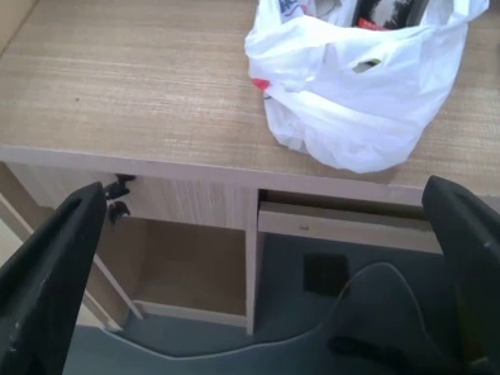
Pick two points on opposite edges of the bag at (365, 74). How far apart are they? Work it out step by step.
True span ≈ 16.3 cm
Edges: (250, 74), (456, 74)
Span in the image = 456 − 250 = 206 px
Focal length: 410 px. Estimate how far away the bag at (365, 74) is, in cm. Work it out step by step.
Depth = focal length × true span ÷ span in the image = 410 × 16.3 ÷ 206 = 32.4 cm
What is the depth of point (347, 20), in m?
0.444
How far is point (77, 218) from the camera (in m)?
0.107
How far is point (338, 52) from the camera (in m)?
0.257
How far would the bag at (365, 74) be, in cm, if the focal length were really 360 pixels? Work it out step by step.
Depth = focal length × true span ÷ span in the image = 360 × 16.3 ÷ 206 = 28.5 cm
